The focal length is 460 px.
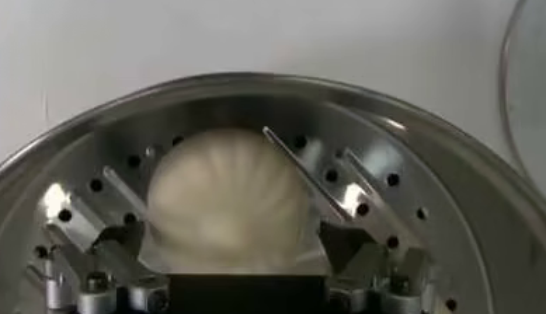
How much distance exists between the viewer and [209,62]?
370 millimetres

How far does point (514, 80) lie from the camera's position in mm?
415

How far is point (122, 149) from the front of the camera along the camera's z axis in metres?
0.221

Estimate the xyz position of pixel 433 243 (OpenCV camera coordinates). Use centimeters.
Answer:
(8.5, 4.6, 26.7)

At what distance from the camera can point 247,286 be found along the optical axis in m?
0.163

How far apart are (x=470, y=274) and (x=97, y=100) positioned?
0.938ft

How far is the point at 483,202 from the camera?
0.745ft

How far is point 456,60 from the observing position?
0.405 meters

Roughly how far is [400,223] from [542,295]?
68mm

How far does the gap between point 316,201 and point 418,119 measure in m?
0.085

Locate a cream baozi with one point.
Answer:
(232,203)

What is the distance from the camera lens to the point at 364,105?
0.600 ft

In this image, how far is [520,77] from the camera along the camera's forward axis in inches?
16.37

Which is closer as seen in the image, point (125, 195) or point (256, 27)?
point (125, 195)

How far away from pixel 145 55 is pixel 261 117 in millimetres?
159

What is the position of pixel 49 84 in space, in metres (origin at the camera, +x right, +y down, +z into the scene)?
(-0.181, -0.058, 0.349)

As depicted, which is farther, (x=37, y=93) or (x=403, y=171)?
(x=37, y=93)
